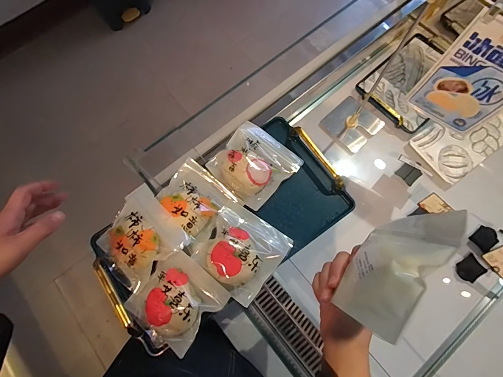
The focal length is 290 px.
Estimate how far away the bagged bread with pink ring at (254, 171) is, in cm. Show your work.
Edge pixels: (227, 141), (278, 187)
Physical size: about 11.8 cm
Size in the image = sqrt((278 - 227)^2 + (187 - 141)^2) = 69 px
Depth = focal length * physical size / size in the image = 290 * 11.8 / 69 = 49.6 cm
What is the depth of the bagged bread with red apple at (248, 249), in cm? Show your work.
Edge pixels: (262, 219), (216, 280)
Physical size: about 12.0 cm
Size in the image = sqrt((262 - 216)^2 + (280 - 219)^2) = 76 px
Depth = focal length * physical size / size in the image = 290 * 12.0 / 76 = 45.8 cm
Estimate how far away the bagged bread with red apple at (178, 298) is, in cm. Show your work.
Edge pixels: (203, 268), (152, 331)
Physical size: about 12.0 cm
Size in the image = sqrt((203 - 152)^2 + (331 - 268)^2) = 81 px
Depth = focal length * physical size / size in the image = 290 * 12.0 / 81 = 43.0 cm
